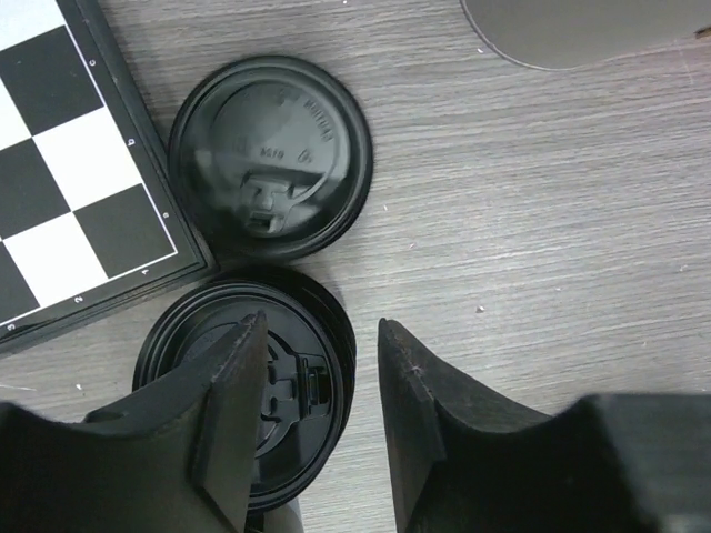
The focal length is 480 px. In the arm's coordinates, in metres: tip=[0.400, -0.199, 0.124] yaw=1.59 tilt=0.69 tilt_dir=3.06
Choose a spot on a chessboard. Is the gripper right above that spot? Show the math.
Chessboard: at (26, 230)
Where the gripper would land: (311, 283)
Offset right in the picture ≈ -0.130 m
Offset up in the picture ≈ 0.021 m
Picture right, in the arm's axes = (cos(yaw), sin(yaw)) = (cos(1.59), sin(1.59)) = (-0.019, 1.000)
Picture up, in the arm's axes = (-sin(yaw), cos(yaw)) = (-1.000, -0.019)
Move = offset right · picture right + offset up · picture up = -0.130 · (-0.019, 1.000) + 0.021 · (-1.000, -0.019) = (-0.019, -0.130) m
New position = tip + move = (0.400, -0.199) + (-0.019, -0.130) = (0.381, -0.329) m
Length of the move = √((-0.019)² + (-0.130)²) = 0.131 m
Lined up (within 0.02 m)? 0.131 ≥ 0.02, so no
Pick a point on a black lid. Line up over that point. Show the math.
Black lid: at (271, 156)
Where the gripper would land: (311, 283)
Offset right in the picture ≈ -0.017 m
Offset up in the picture ≈ 0.055 m
Picture right, in the arm's axes = (cos(yaw), sin(yaw)) = (cos(1.59), sin(1.59)) = (-0.019, 1.000)
Picture up, in the arm's axes = (-sin(yaw), cos(yaw)) = (-1.000, -0.019)
Move = offset right · picture right + offset up · picture up = -0.017 · (-0.019, 1.000) + 0.055 · (-1.000, -0.019) = (-0.055, -0.018) m
New position = tip + move = (0.400, -0.199) + (-0.055, -0.018) = (0.345, -0.217) m
Length of the move = √((-0.055)² + (-0.018)²) = 0.058 m
Lined up before the move (within 0.02 m)? 0.058 ≥ 0.02, so no
